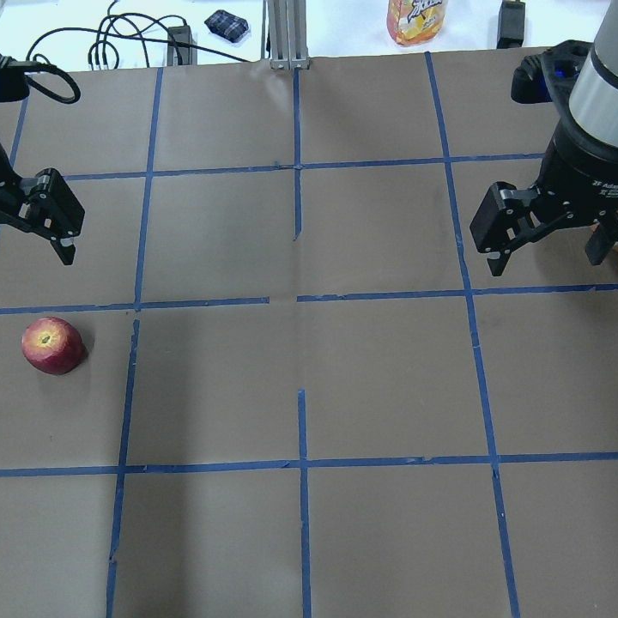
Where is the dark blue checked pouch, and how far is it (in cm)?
(230, 27), 120.8 cm
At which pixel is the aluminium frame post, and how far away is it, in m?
(286, 19), 0.975 m
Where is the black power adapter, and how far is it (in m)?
(510, 21), 1.158 m
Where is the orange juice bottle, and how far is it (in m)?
(408, 21), 1.140 m
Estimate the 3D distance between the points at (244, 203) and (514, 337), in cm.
45.5
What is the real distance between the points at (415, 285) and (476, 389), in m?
0.172
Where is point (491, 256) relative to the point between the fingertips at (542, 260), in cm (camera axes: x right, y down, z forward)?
-5.6, -0.2, -2.6
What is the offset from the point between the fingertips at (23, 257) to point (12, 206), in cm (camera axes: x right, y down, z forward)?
2.5, -3.6, -7.8
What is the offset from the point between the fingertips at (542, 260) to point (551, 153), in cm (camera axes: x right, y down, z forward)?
-4.4, -6.8, -11.6
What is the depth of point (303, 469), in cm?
77.9
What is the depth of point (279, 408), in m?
0.822
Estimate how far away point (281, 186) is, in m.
0.971
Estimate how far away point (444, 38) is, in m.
1.178
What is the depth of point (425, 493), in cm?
76.6
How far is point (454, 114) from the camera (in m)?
1.008
